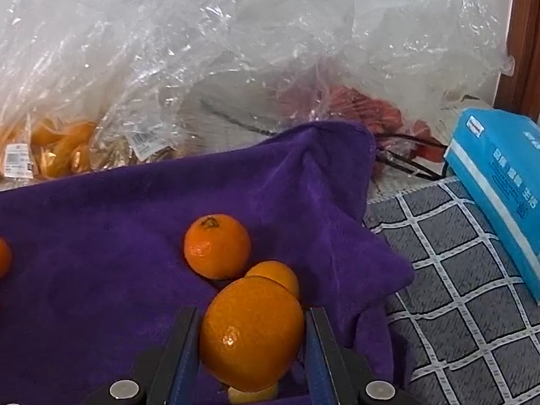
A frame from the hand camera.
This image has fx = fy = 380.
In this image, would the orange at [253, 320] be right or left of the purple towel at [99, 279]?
Right.
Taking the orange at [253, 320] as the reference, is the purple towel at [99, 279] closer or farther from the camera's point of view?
Farther.
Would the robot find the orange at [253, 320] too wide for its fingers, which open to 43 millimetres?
No.
